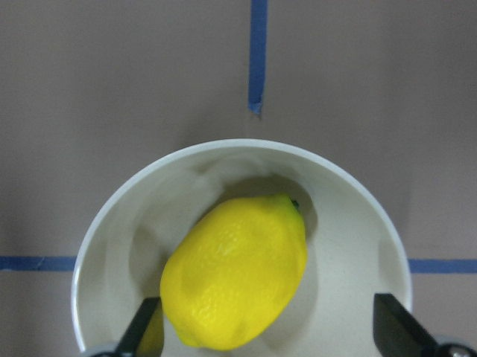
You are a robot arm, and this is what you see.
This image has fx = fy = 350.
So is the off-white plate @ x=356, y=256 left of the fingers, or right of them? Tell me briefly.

It's right for the off-white plate @ x=356, y=256.

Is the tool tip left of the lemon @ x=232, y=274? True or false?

False

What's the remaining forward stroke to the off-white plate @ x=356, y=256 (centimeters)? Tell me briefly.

2.7 cm along the approach axis.

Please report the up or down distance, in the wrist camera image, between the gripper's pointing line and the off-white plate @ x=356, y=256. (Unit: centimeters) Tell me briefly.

Jog 1.3 cm up.

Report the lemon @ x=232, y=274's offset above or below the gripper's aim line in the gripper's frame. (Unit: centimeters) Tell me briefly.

Target offset 1.4 cm up.

